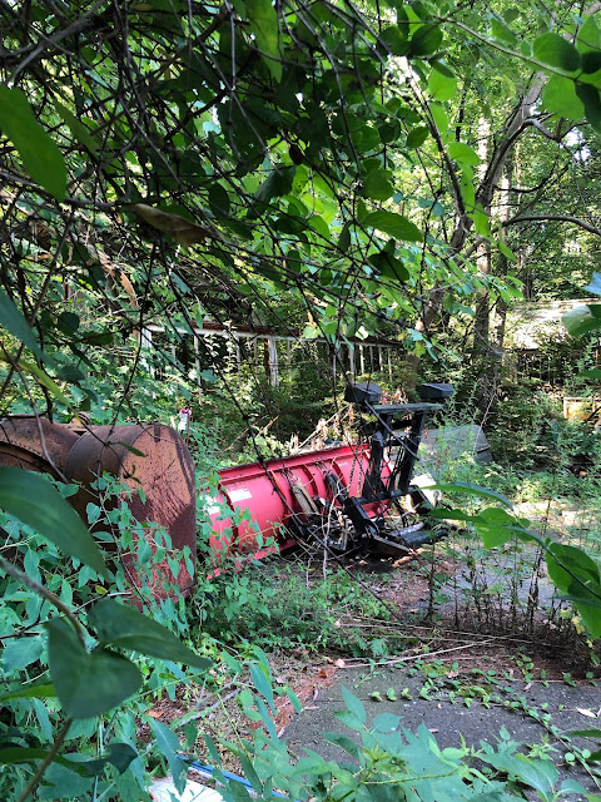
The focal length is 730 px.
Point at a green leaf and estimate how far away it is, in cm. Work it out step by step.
Location: (139, 634)
Opposite edges: (90, 610), (209, 666)
Size in the image = sqrt((209 - 90)^2 + (666 - 610)^2) = 132 px
Actual size: about 10.1 cm
Depth = focal length * actual size / size in the image = 730 * 10.1 / 132 = 55.9 cm
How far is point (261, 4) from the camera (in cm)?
80.3
